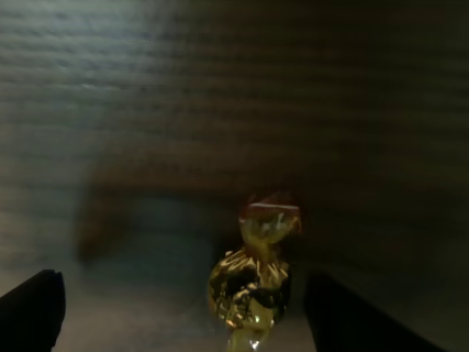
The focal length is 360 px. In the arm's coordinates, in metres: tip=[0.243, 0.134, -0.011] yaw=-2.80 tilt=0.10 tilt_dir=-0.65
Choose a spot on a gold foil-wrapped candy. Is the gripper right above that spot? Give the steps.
Gold foil-wrapped candy: at (255, 275)
Where the gripper would land: (191, 267)
Gap right in the image ≈ 0.017 m
Gap up in the image ≈ 0.005 m, after correcting for the viewing angle (in raw pixels, the point is below the landing spot)
Image right, in the arm's axes = (cos(yaw), sin(yaw)) = (cos(-2.80), sin(-2.80)) = (-0.942, -0.335)
Image up, in the arm's axes = (-sin(yaw), cos(yaw)) = (0.335, -0.942)
Move = gap right × image right + gap up × image up = 0.017 × (-0.942, -0.335) + 0.005 × (0.335, -0.942) = (-0.014, -0.010) m
Goal = tip + move = (0.243, 0.134) + (-0.014, -0.010) = (0.229, 0.124) m
Length of the move = √((-0.014)² + (-0.010)²) = 0.017 m
Lined up (within 0.02 m)? 0.017 < 0.02, so yes
